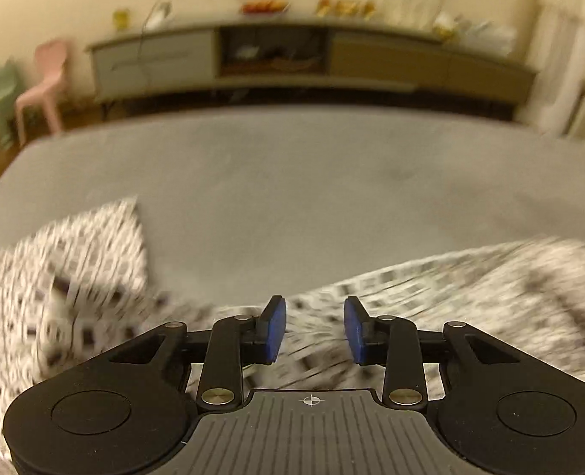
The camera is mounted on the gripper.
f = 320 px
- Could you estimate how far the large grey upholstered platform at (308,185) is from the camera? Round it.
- 11in
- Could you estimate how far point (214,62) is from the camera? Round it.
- 50in
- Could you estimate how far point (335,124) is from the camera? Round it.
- 15in
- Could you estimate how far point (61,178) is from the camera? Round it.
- 12in
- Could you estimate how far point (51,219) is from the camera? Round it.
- 10in
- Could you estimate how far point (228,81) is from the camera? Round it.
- 52in
